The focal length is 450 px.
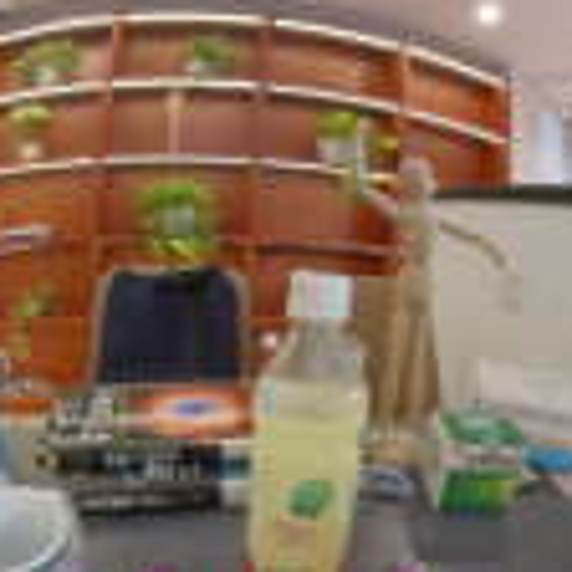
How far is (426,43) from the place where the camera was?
2.49 m

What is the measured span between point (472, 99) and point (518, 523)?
3.12 metres

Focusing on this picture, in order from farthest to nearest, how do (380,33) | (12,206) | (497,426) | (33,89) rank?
(380,33), (12,206), (33,89), (497,426)

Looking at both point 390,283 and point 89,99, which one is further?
point 89,99

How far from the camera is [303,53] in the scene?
2.46m

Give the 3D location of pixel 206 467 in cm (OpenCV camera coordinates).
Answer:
(-7.0, 15.6, 36.3)

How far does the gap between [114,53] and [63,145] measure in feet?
1.94

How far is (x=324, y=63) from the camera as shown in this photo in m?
2.50

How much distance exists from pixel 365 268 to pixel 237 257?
768 millimetres

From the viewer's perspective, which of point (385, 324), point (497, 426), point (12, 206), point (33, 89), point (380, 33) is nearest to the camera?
point (497, 426)

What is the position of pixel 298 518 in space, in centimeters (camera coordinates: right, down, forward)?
(0.6, 10.5, 18.5)

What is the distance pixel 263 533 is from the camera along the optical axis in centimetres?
19.1

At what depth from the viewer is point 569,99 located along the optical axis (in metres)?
2.65

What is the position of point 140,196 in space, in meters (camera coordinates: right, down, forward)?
(-0.780, -0.521, 2.334)

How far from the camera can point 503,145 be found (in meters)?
2.70

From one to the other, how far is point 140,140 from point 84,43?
2.544 ft

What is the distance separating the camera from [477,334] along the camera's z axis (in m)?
1.10

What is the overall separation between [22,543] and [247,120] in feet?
8.14

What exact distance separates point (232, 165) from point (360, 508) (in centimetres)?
227.0

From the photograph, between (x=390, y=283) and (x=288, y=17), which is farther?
(x=288, y=17)

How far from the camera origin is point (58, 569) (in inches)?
6.41

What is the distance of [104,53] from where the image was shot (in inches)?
84.77

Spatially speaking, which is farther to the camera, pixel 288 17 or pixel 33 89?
pixel 288 17
